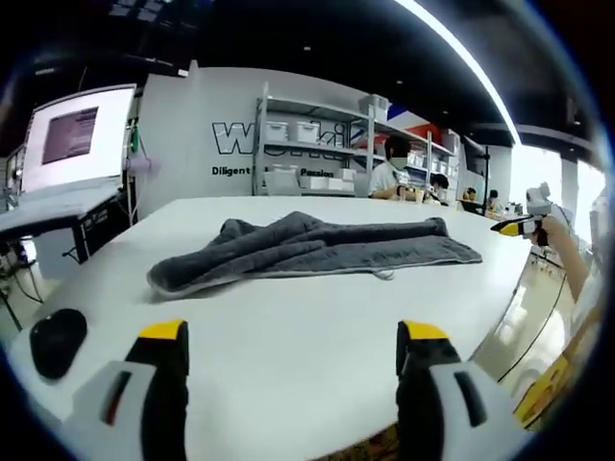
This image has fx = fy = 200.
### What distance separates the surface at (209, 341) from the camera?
15 cm

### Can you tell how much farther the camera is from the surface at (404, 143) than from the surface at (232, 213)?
91 cm

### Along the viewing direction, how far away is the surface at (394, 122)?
344 cm

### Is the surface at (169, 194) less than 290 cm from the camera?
yes

